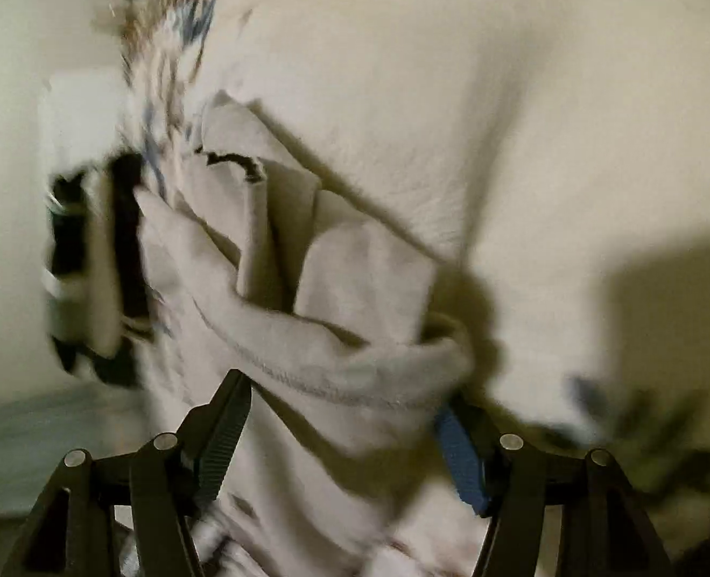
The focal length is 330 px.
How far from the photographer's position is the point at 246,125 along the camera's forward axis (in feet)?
0.401

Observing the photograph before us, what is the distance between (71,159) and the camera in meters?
1.056

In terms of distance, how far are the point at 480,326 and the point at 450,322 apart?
0.036 feet

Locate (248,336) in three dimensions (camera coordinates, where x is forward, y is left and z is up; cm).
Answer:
(10.8, 3.6, -1.6)

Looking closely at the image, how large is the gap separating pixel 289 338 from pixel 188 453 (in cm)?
4.6

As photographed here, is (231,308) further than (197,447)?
Yes

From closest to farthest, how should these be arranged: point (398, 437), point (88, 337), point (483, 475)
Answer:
point (483, 475) → point (398, 437) → point (88, 337)

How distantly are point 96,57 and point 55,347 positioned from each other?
66.51 inches

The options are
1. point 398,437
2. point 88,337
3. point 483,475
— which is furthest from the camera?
point 88,337

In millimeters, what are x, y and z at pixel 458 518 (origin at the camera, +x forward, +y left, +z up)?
(99, -42, -88)

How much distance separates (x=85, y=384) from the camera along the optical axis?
5.585 ft

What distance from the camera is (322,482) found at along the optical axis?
12.0 centimetres

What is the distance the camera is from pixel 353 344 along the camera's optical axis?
0.093m

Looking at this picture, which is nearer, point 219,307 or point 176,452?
point 176,452

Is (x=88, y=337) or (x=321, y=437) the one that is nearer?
(x=321, y=437)

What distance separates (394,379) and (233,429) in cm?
5.6

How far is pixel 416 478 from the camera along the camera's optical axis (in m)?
0.109

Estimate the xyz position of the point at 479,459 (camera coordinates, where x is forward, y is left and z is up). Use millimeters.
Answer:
(70, -32, -43)

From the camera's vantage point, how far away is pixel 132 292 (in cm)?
40.3

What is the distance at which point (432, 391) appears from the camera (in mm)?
88

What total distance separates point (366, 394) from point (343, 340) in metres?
0.017

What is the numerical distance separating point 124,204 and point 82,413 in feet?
7.197

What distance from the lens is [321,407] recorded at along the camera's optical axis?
0.335ft
